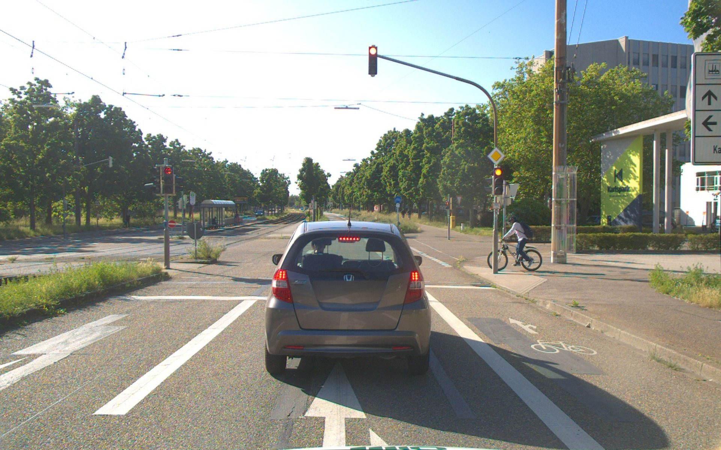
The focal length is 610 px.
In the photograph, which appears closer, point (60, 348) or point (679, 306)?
point (60, 348)

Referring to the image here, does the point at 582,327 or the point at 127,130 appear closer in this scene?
the point at 582,327

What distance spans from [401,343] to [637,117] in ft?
183

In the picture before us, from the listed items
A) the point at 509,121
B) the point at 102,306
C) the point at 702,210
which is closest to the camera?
the point at 102,306

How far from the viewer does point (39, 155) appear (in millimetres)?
55564

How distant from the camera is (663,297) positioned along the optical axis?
12298 mm

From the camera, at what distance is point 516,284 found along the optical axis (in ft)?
51.6

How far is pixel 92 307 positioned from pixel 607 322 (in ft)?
28.4

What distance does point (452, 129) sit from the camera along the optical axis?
67416mm

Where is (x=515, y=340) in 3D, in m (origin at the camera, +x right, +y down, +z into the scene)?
(2.00, 1.52, 8.15)

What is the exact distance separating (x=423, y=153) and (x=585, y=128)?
2651 cm

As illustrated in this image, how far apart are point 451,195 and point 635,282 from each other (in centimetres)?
3945

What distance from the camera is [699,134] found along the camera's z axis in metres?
10.2

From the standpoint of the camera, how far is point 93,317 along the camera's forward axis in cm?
963

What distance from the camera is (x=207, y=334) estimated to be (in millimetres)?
8214

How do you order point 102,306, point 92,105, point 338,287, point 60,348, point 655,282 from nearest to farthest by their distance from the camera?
point 338,287
point 60,348
point 102,306
point 655,282
point 92,105

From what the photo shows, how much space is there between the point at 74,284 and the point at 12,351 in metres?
4.15

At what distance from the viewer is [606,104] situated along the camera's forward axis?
51240 millimetres

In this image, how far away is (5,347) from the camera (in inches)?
292

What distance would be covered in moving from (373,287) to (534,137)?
53.7m

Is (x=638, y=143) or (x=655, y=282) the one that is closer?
(x=655, y=282)

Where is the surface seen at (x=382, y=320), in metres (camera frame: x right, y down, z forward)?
(0.15, 0.89, 5.68)

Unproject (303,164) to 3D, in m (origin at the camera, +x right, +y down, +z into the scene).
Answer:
(-5.91, -5.04, 56.75)
